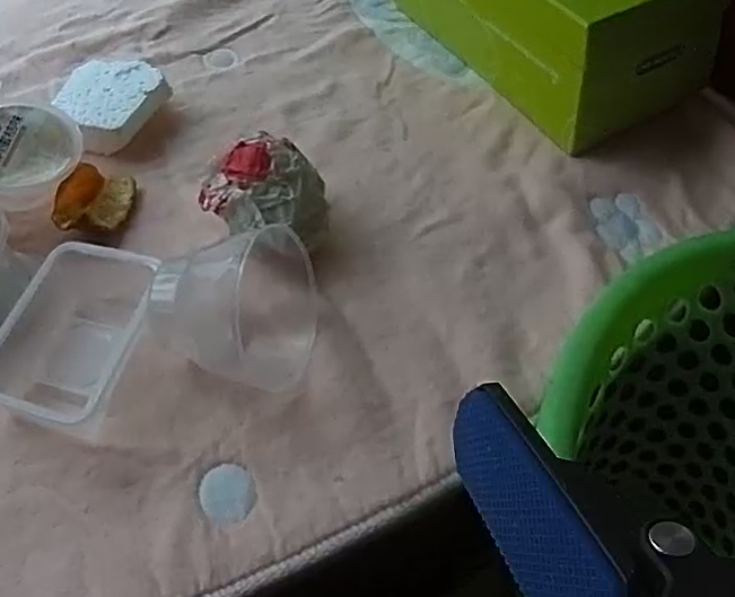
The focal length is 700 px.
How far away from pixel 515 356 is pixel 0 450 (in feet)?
0.715

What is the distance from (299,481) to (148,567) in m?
0.064

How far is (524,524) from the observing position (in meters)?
0.098

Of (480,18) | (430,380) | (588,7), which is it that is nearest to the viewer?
(430,380)

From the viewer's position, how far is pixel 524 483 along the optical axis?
99mm

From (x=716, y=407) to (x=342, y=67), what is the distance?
0.314 m

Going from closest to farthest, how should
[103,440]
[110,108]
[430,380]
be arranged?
1. [103,440]
2. [430,380]
3. [110,108]

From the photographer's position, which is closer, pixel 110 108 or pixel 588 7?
pixel 588 7

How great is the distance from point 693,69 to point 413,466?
1.002ft

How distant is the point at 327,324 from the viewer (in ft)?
0.998

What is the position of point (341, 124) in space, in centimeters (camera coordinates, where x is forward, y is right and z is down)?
(39.4, -1.3, -10.0)

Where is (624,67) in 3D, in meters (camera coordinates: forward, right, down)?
(0.351, 0.148, -0.118)

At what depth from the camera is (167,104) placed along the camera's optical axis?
0.405 metres

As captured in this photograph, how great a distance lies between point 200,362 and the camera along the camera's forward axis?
28.2 cm

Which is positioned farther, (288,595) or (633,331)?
(633,331)

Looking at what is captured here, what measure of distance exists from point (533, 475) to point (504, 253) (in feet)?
0.804

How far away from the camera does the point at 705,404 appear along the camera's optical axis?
36.3 cm

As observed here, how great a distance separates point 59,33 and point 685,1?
0.439 meters

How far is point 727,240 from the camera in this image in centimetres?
30.1

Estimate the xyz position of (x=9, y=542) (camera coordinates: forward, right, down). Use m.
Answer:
(0.228, -0.128, 0.098)

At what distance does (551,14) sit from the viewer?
33.5 cm

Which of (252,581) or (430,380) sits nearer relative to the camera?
(252,581)

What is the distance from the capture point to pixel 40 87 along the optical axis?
415 mm
